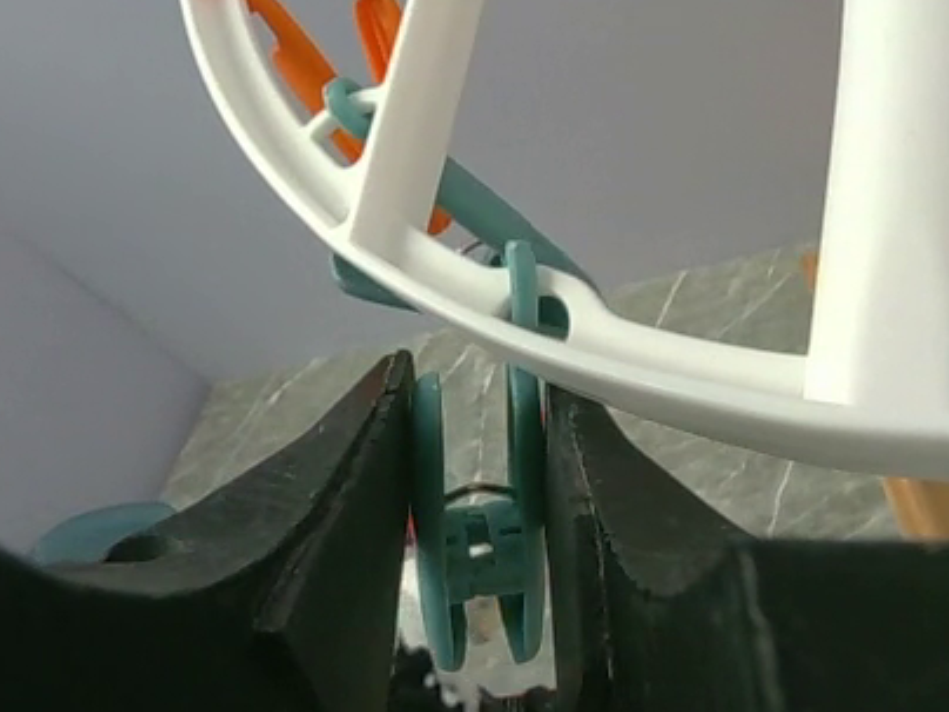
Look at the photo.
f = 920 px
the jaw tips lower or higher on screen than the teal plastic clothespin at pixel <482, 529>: higher
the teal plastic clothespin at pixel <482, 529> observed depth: 134 millimeters
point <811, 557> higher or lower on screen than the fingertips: lower
